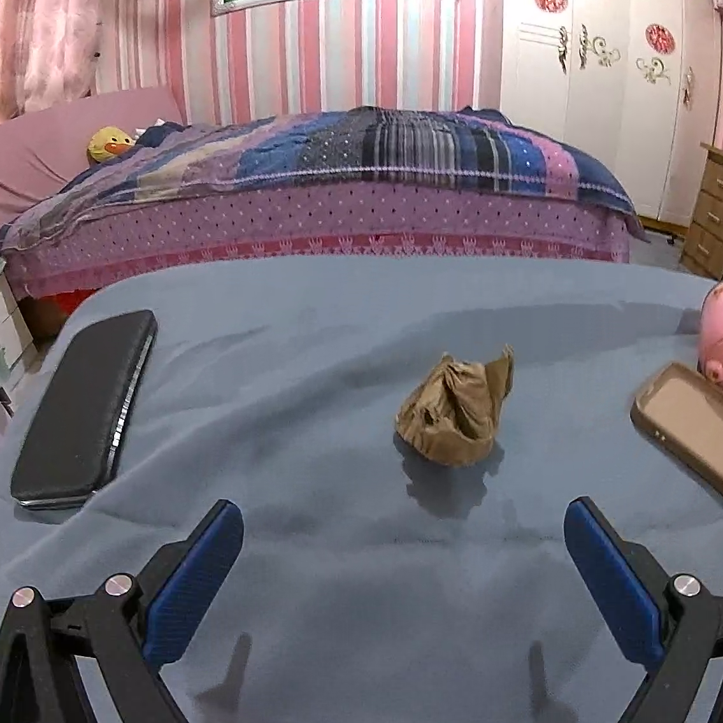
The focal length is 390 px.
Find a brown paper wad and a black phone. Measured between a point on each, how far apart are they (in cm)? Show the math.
Brown paper wad: pixel (449, 417), depth ≈ 15.6 cm
Black phone: pixel (70, 449), depth ≈ 15.4 cm
Gap across the image ≈ 19.7 cm
Depth gap = 15.6 − 15.4 = 0.2 cm
Distance = √(gap across the image² + depth gap²) = √(19.7² + 0.2²) = 19.7 cm
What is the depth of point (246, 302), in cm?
25.7
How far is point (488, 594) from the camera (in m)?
0.130
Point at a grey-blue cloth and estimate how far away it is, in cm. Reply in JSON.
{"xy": [402, 644], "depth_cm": 11.7}
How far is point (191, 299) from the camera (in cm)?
26.3
